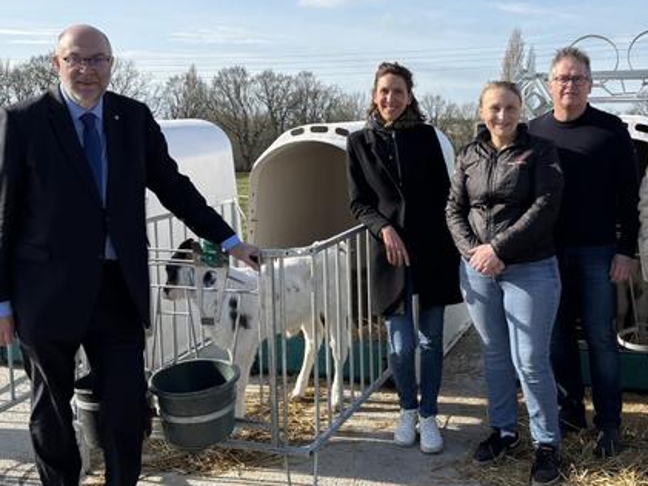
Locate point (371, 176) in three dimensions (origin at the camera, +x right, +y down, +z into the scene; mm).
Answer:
(280, -390, 4538)

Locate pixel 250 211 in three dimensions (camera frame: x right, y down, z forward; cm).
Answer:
(-59, -26, 649)

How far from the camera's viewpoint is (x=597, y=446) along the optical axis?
14.8 feet

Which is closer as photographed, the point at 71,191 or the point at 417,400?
the point at 71,191

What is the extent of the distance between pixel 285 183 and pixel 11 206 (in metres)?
3.59

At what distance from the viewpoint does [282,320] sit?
4.60m

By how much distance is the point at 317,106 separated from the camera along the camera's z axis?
34.7 metres

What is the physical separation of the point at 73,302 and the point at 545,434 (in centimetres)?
250

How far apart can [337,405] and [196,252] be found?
1380 millimetres

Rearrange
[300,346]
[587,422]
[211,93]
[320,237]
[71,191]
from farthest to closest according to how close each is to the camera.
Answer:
[211,93], [320,237], [300,346], [587,422], [71,191]

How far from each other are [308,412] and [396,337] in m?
1.09

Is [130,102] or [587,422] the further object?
[587,422]

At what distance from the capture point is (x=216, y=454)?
4.82m

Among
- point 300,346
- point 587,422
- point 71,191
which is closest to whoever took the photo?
point 71,191

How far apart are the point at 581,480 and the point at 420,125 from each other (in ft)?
7.08

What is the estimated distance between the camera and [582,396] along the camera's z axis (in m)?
4.83

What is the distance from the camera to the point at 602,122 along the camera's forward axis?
4180mm

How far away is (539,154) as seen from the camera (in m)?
3.88

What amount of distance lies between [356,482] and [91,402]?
150cm

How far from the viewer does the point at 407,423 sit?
489 centimetres

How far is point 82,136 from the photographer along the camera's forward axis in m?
3.65

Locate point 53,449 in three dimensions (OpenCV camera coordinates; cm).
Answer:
(-123, 94, 381)

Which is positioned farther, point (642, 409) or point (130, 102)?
point (642, 409)
